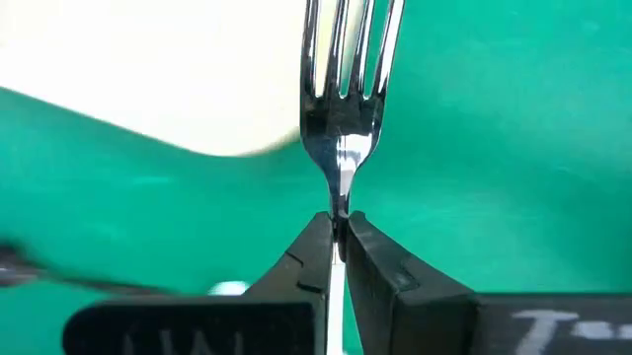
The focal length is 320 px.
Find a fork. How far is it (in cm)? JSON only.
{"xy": [341, 117], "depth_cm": 9.9}
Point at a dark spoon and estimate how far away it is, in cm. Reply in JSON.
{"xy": [21, 271], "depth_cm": 24.8}
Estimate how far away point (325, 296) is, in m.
0.059
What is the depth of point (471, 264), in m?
0.189
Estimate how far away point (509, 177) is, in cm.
17.2
